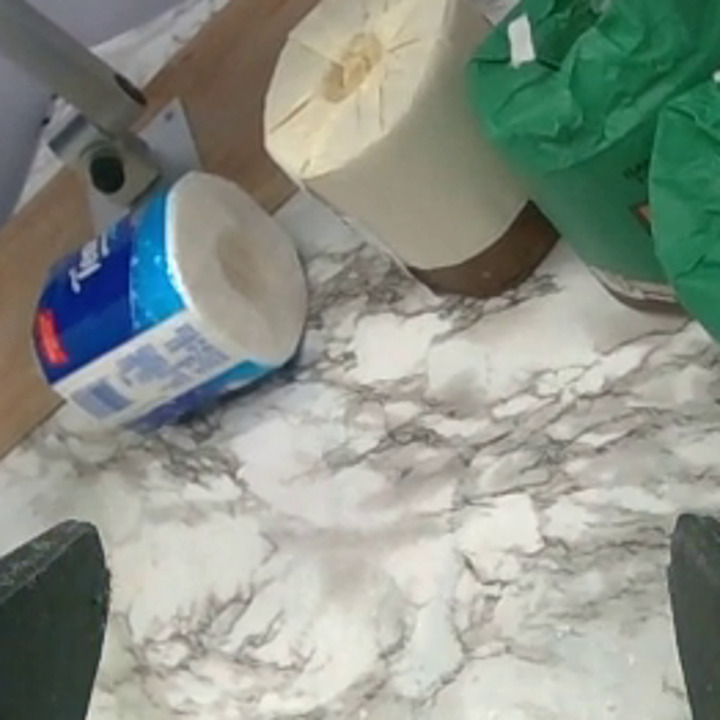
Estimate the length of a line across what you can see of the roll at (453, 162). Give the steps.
Physical span ≈ 16.1 cm
Edge pixels: (307, 16), (546, 255)
Span in pixels = √((546 − 307)² + (255 − 16)²) = 338 px
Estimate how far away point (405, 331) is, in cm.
55.6
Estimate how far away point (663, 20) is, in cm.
34.9
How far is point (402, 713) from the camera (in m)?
0.461
